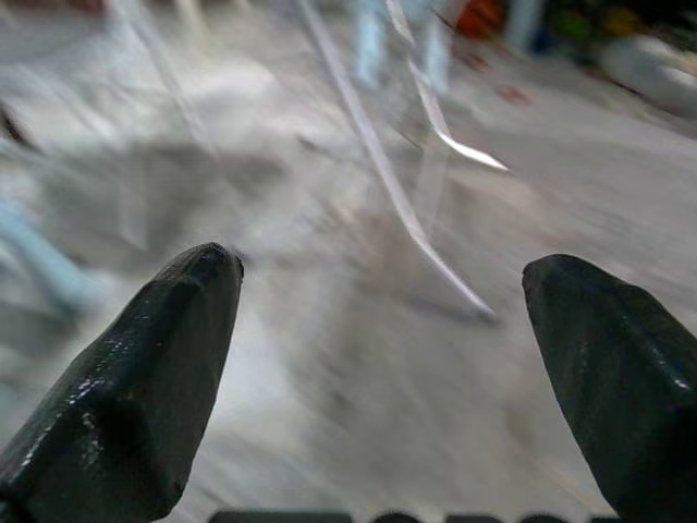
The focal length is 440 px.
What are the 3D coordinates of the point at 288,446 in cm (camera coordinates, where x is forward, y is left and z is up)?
(79.4, 11.0, -33.9)

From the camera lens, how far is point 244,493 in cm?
74.7

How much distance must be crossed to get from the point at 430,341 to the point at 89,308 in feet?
2.469

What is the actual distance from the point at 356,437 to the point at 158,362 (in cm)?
80.6

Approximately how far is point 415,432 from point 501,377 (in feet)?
0.657

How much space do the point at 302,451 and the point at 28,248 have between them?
65.8cm

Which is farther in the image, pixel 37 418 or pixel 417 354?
pixel 417 354

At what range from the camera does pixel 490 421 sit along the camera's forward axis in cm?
81.0

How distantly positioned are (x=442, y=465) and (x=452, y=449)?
3.4cm

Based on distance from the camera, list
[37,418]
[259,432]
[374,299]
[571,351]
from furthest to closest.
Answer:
[374,299] > [259,432] > [571,351] > [37,418]

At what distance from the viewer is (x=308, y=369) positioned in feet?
2.872

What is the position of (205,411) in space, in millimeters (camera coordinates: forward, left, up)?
(79, 26, -28)

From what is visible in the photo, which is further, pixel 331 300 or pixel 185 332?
pixel 331 300

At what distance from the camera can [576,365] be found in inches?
3.13

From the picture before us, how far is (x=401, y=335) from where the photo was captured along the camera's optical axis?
3.002 feet

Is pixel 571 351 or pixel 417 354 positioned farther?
pixel 417 354

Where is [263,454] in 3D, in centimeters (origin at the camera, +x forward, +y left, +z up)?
(78.5, 15.3, -35.1)

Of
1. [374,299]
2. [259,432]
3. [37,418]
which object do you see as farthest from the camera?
[374,299]

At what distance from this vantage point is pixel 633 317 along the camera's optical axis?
7.0 centimetres

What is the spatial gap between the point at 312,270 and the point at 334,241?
11.0cm

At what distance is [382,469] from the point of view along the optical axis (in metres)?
0.774

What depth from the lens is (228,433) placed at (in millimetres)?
808

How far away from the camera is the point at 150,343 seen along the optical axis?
0.063m
